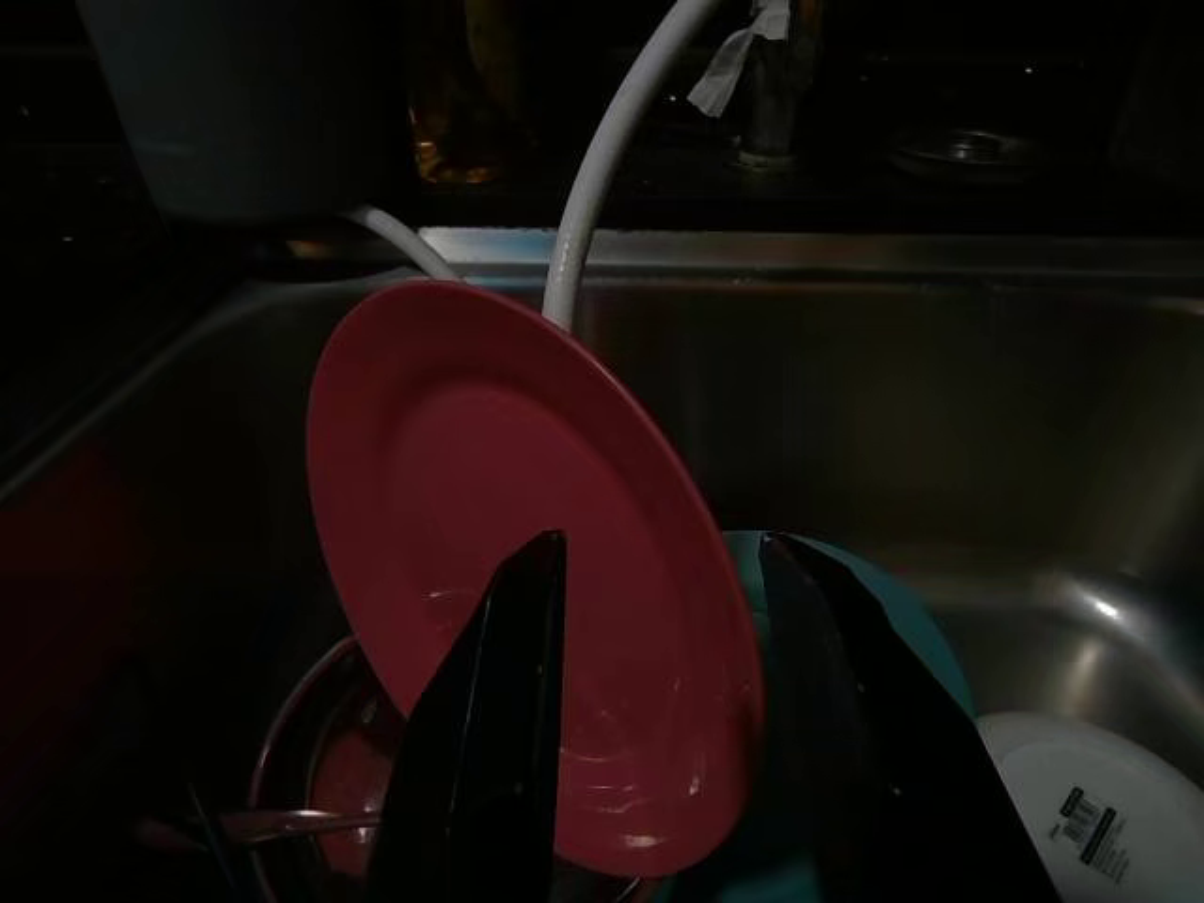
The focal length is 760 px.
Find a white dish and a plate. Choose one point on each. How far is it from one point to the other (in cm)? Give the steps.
White dish: at (1092, 798), depth ≈ 31.2 cm
Plate: at (491, 491), depth ≈ 25.3 cm
Difference across the image ≈ 27.5 cm
Depth difference = 31.2 − 25.3 = 5.9 cm
Total distance = √(difference across the image² + depth difference²) = √(27.5² + 5.9²) = 28.1 cm
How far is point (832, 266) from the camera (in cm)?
37.5
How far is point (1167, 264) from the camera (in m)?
0.376
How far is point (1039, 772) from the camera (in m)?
0.322
